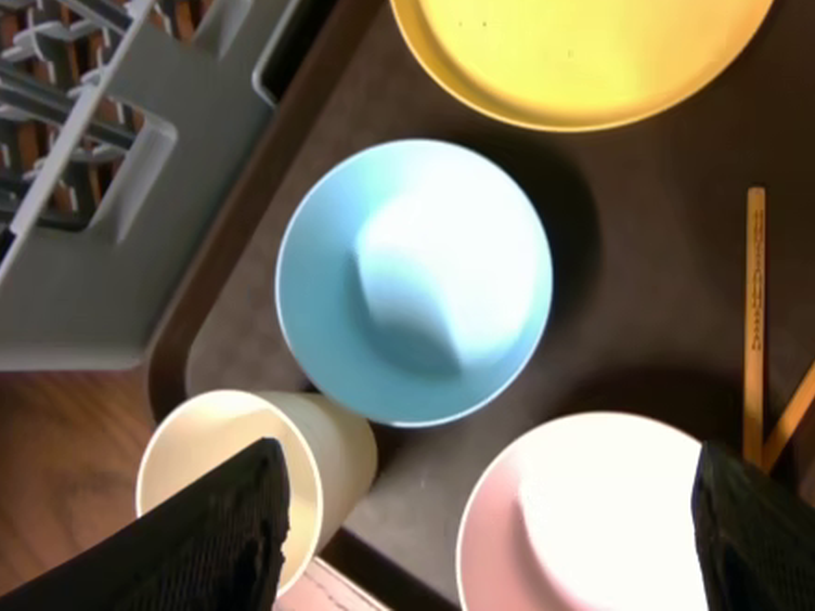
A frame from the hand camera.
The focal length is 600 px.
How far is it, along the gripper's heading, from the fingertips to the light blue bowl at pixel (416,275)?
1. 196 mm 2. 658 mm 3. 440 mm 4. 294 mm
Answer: 1
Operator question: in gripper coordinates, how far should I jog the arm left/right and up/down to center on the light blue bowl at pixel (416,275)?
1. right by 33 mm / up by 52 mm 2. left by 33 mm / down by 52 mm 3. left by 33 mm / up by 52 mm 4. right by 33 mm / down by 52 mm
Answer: 2
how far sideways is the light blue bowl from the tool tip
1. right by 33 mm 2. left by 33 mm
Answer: 2
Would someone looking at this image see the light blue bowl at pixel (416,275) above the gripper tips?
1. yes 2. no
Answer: 1
